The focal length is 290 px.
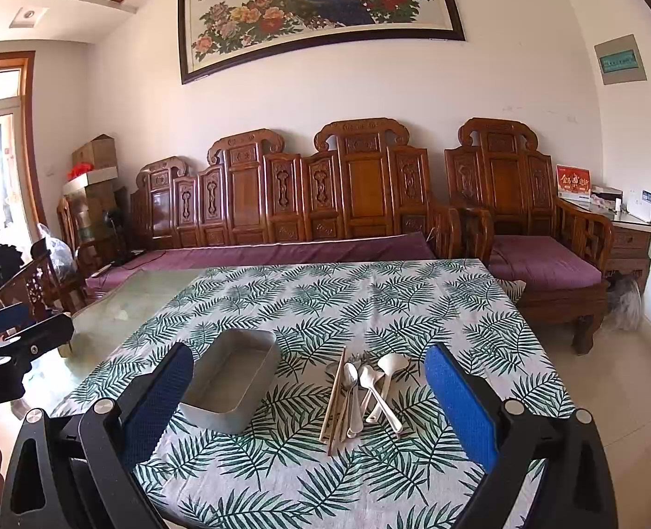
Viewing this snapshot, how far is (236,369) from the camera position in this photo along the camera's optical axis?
19.50 inches

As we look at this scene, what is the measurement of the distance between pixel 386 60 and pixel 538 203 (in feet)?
3.833

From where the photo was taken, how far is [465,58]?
3.822ft

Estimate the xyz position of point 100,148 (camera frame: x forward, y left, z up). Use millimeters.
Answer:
(1597, 1762, 933)

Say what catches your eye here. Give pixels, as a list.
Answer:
- framed peacock-and-peony painting (320, 5)

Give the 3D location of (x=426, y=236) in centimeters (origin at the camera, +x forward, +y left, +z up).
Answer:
(142.5, -53.0, 14.7)

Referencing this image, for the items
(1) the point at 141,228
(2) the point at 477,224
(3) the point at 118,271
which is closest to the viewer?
(2) the point at 477,224

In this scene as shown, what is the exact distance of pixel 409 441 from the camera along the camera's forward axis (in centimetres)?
32.4

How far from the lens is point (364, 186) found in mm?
1485

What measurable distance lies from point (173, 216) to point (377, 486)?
77.12 inches

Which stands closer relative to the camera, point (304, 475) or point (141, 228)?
point (304, 475)

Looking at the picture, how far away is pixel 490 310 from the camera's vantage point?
57.9cm

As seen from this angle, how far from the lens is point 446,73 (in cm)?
123.2

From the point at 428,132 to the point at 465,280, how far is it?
102.6 centimetres

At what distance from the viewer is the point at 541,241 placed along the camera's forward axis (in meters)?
1.166

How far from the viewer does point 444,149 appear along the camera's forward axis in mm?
1399

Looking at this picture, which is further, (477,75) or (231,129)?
(231,129)

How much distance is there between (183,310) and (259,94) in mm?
1371
